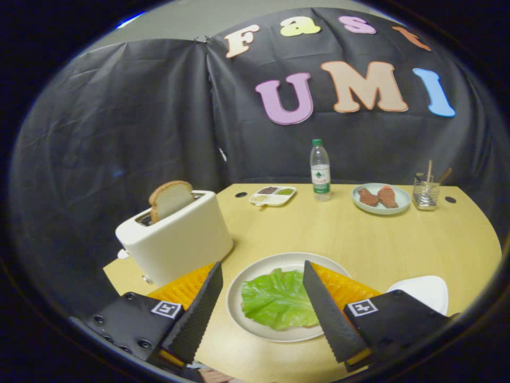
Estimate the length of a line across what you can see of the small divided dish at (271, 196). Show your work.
Actual span ~ 16.7 cm
Edge pixels: (251, 195), (292, 195)
Span in the image = 292 - 251 = 41 px
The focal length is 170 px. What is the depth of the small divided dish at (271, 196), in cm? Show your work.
Distance from the camera = focal length * actual span / span in the image = 170 * 16.7 / 41 = 69.2 cm
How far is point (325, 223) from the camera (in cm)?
46.5
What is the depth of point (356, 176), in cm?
81.1
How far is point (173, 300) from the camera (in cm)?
7.3
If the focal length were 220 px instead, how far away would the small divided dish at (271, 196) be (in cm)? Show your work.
Distance from the camera = focal length * actual span / span in the image = 220 * 16.7 / 41 = 89.6 cm
